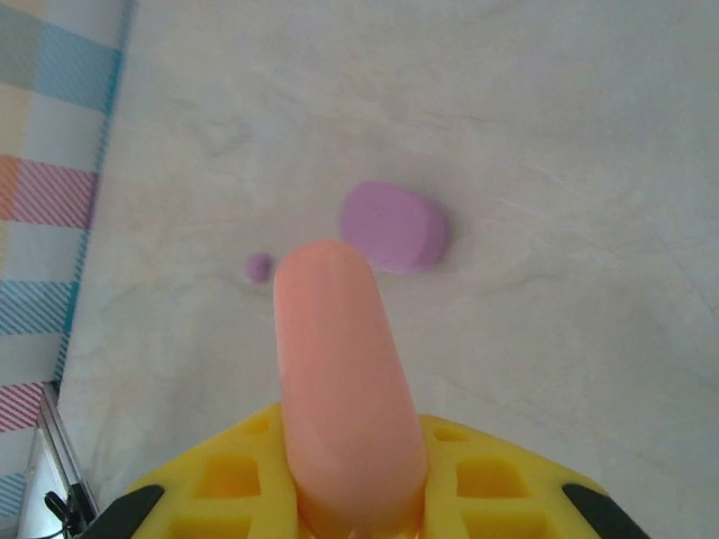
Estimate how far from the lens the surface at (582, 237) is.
The surface at (582, 237) sits about 0.180 metres away.
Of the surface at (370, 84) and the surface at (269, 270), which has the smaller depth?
It looks like the surface at (370, 84) is nearer.
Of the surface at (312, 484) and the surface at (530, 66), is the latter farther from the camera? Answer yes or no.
Yes.
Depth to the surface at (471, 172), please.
Its depth is about 0.216 metres.
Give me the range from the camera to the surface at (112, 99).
Roughly 0.626 metres.
